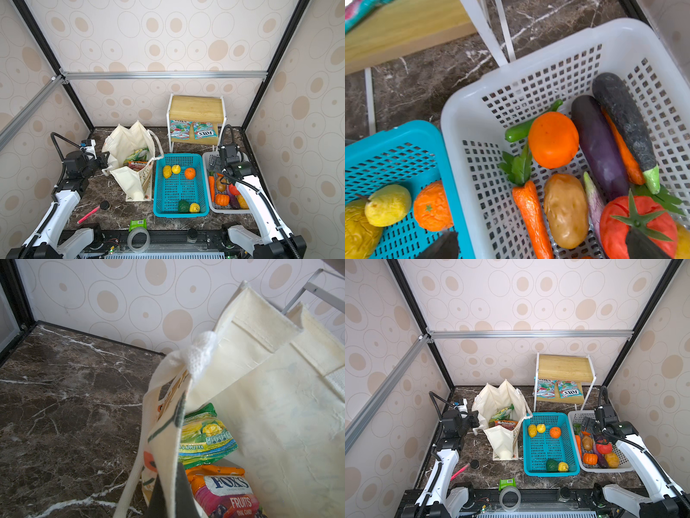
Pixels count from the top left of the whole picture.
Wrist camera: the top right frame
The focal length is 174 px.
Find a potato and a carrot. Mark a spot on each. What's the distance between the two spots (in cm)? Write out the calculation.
Potato: pixel (565, 210), depth: about 21.5 cm
Carrot: pixel (529, 210), depth: about 23.9 cm
Gap across the image: about 4.8 cm
Depth gap = 23.9 - 21.5 = 2.4 cm
Total distance = sqrt(gap across the image^2 + depth gap^2) = sqrt(4.8^2 + 2.4^2) = 5.4 cm
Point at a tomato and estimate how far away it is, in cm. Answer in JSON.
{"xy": [638, 223], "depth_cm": 17.7}
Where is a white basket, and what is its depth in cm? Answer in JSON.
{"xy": [482, 99], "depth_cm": 21.8}
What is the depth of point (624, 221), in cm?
18.2
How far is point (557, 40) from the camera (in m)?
0.32
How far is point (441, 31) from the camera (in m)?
0.15
